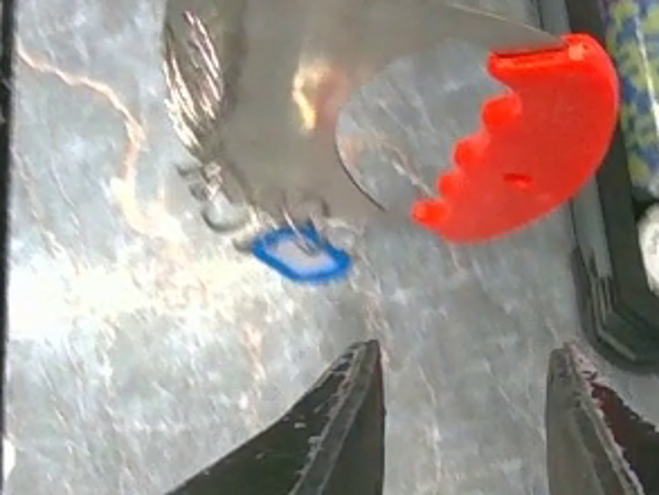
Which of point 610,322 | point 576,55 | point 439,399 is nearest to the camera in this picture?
point 576,55

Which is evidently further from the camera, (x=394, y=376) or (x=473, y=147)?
(x=394, y=376)

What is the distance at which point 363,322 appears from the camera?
0.38 meters

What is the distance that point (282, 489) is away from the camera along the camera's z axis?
0.298 feet

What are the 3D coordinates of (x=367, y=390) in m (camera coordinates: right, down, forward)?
(0.005, 0.018, 0.126)

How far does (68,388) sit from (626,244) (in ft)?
0.70

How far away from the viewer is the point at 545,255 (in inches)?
14.83

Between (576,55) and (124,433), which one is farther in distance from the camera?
(124,433)

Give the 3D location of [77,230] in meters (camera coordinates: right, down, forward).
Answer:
(-0.096, -0.006, 0.399)

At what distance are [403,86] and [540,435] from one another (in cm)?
15.2

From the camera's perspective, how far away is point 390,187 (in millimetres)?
391

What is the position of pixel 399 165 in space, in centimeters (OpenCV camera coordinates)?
(2.9, -3.3, 39.3)

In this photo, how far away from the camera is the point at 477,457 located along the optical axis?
1.170 feet

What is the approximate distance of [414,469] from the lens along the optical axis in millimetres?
358

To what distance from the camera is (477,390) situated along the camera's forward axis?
36.4 centimetres

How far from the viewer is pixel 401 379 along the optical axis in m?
0.37

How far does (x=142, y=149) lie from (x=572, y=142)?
26.5 cm

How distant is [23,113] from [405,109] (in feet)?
0.51

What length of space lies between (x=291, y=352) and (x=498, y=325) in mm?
80

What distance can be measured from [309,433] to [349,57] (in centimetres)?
7.3

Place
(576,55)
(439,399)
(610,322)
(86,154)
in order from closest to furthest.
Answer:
1. (576,55)
2. (610,322)
3. (439,399)
4. (86,154)

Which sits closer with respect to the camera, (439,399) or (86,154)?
(439,399)

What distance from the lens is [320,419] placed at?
0.11m
